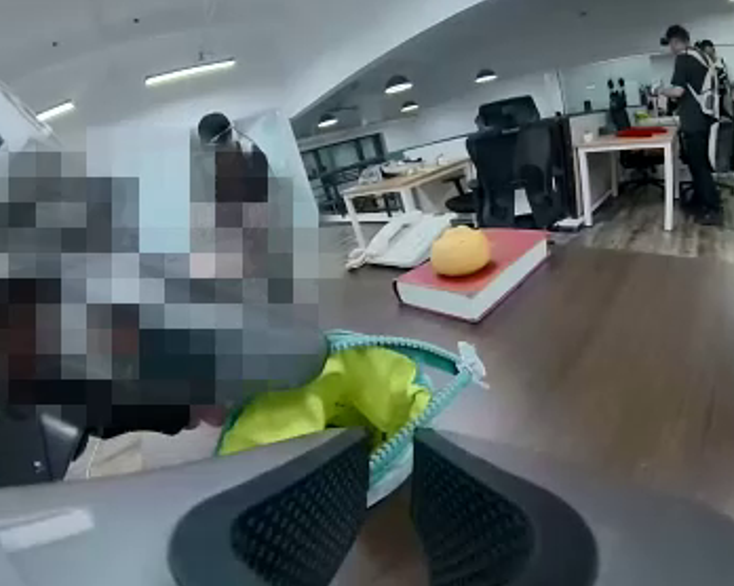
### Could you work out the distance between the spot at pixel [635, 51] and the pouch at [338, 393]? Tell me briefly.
It comes to 641cm.

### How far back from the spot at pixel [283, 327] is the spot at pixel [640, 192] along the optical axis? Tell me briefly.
by 261cm

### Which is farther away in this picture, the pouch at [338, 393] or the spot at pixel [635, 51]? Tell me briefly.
The more distant is the spot at pixel [635, 51].

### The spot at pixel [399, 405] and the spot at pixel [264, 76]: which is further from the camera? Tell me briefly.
The spot at pixel [264, 76].

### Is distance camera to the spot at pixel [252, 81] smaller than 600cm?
Yes

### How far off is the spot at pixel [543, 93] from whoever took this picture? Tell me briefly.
444cm.

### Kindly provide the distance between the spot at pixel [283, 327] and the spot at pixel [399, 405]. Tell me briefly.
Estimated: 7cm.

